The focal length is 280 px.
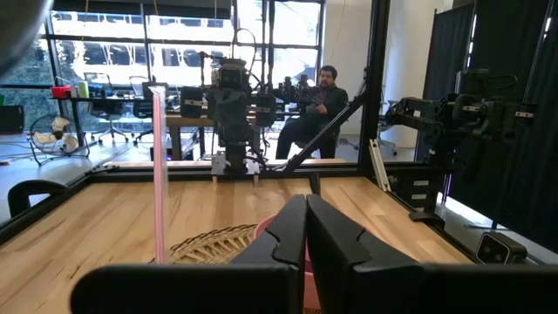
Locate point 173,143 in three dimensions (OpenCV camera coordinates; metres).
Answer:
(-0.773, -0.121, 2.037)

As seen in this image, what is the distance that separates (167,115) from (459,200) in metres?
2.67

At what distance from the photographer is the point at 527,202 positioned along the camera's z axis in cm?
213.0

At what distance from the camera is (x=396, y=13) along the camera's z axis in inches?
148.28

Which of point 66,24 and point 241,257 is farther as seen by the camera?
point 66,24

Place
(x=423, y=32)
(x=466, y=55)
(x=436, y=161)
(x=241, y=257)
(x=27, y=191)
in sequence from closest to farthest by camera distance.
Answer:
(x=241, y=257) → (x=27, y=191) → (x=436, y=161) → (x=466, y=55) → (x=423, y=32)

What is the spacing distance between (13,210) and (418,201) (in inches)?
38.73

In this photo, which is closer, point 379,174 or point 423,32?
point 379,174

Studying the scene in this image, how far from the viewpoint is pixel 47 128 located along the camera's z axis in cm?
355.1

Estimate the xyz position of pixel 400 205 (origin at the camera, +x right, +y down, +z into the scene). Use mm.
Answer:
(266, 100, 625)

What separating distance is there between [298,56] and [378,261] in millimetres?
4304

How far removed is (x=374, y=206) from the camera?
0.62 meters

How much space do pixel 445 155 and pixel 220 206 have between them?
2.243 feet

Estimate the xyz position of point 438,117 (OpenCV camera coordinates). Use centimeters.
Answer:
(43.7, -11.8, 77.5)

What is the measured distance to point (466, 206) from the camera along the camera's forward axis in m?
2.59

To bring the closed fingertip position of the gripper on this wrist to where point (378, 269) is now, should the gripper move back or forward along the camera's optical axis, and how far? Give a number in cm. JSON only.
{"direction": "back", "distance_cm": 6.0}

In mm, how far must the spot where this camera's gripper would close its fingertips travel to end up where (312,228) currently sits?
23

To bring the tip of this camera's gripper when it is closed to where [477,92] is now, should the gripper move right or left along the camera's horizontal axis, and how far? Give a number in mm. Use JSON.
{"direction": "right", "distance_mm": 483}

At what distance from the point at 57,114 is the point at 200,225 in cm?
429.5

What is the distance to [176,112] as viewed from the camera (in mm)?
1993

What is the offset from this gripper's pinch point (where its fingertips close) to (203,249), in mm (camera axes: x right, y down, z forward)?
(-130, 119, 328)

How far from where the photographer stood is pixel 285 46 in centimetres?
402.5

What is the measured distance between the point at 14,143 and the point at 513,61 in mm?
5439

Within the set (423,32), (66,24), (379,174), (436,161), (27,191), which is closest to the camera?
(27,191)

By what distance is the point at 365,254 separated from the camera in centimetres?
6.1

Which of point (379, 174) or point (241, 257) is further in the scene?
point (379, 174)

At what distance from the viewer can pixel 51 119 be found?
3545 mm
